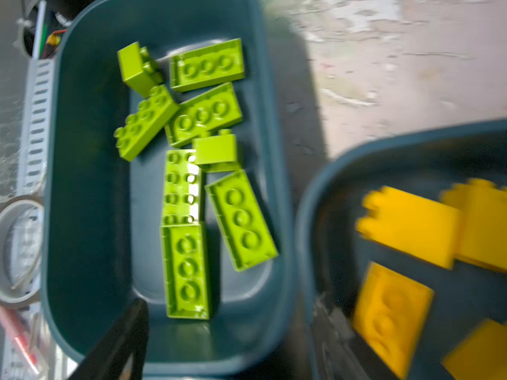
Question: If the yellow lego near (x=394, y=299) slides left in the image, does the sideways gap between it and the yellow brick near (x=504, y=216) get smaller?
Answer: no

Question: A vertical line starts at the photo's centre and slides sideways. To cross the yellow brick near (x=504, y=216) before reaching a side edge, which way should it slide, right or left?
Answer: right

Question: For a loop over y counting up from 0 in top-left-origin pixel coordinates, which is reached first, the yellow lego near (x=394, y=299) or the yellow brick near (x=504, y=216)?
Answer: the yellow brick

